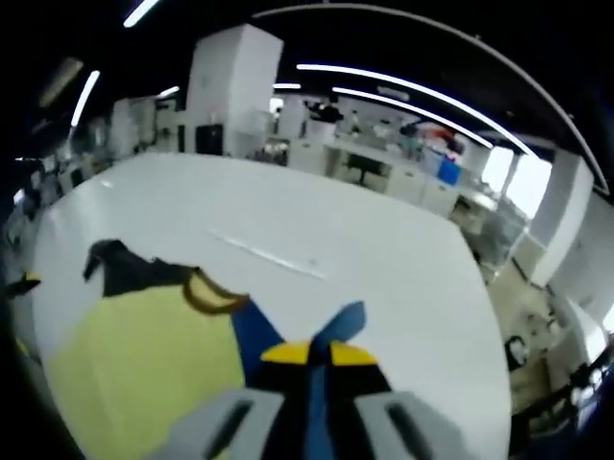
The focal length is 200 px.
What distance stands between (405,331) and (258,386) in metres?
0.311

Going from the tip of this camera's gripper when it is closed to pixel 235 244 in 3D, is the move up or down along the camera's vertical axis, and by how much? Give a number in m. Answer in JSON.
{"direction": "up", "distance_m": 0.062}

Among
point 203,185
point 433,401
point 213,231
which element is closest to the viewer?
point 433,401

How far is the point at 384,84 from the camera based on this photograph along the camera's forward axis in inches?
162.41

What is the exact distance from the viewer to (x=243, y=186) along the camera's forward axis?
2.262 feet

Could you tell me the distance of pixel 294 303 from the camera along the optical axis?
323 millimetres

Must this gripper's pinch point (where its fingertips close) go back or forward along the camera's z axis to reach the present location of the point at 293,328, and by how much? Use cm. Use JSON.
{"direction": "forward", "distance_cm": 15.6}

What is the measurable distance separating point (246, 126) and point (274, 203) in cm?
259.3

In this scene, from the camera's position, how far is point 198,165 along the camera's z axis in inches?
34.27

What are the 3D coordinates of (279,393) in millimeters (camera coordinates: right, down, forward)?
(-13, 55, 61)

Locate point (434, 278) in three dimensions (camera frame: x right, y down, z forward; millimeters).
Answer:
(293, 75, 433)

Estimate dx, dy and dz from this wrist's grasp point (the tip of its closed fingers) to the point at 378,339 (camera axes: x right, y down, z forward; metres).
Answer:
(0.089, 0.090, 0.159)

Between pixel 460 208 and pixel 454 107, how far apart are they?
14.151 ft

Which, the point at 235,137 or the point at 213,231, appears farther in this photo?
the point at 235,137

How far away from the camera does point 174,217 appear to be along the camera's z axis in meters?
0.464

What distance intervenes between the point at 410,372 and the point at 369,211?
54.3 centimetres

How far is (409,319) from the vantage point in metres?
0.325

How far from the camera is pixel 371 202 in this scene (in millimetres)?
751

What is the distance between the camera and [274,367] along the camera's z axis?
0.261 feet

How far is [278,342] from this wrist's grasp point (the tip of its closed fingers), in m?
0.163

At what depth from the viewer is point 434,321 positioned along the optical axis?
324mm

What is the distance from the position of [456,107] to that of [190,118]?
662.8 cm

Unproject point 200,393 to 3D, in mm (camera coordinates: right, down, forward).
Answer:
(-142, 180, 170)

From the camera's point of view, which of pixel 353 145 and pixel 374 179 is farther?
pixel 374 179

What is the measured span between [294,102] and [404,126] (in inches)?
184.11

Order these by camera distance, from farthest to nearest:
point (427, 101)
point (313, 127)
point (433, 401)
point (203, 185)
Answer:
point (427, 101)
point (313, 127)
point (203, 185)
point (433, 401)

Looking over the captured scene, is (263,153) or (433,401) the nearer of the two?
(433,401)
